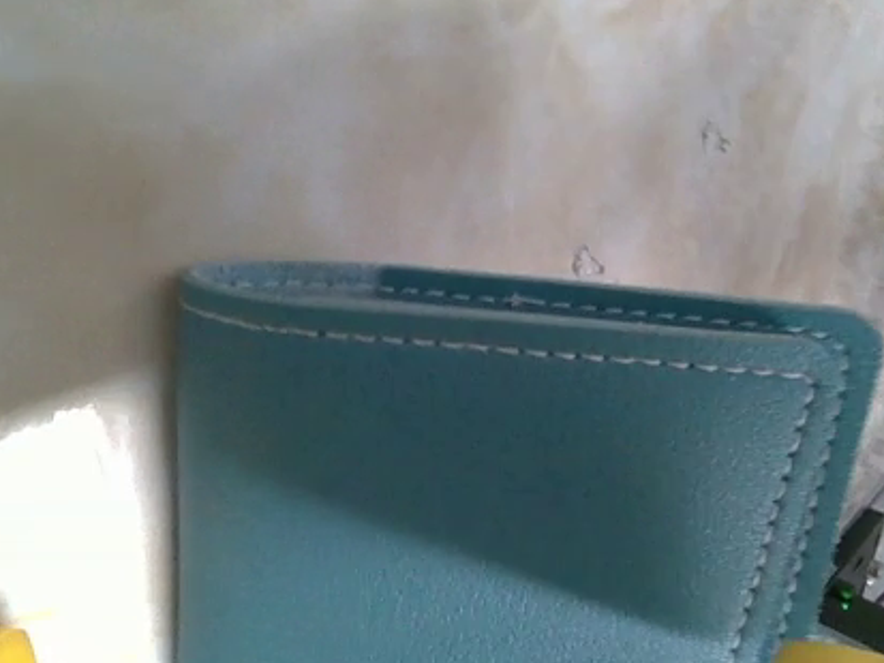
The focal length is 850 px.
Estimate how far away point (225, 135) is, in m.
0.096
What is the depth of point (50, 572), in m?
0.096
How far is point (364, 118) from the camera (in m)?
0.110
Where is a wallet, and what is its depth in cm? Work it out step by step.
Location: (508, 525)
Edge pixels: (180, 569), (829, 569)
Span in the image = 829 - 180 = 649 px
Actual span: about 7.8 cm
Depth = focal length * actual span / span in the image = 850 * 7.8 / 649 = 10.2 cm
